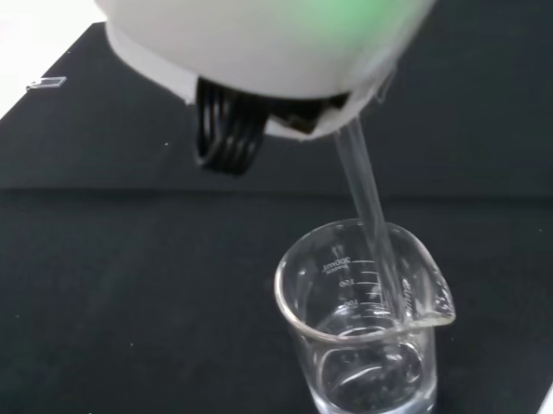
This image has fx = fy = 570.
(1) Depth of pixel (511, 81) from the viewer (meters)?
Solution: Close to 0.480 meters.
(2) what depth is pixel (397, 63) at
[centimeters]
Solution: Roughly 53.9 centimeters from the viewpoint.
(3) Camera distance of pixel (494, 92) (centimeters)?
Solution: I'd say 47.4 centimeters.
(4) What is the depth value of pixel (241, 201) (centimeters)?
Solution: Roughly 44.0 centimeters.
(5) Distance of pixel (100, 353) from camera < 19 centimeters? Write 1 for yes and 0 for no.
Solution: 0
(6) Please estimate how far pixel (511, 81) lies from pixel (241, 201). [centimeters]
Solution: About 24.8 centimeters apart.
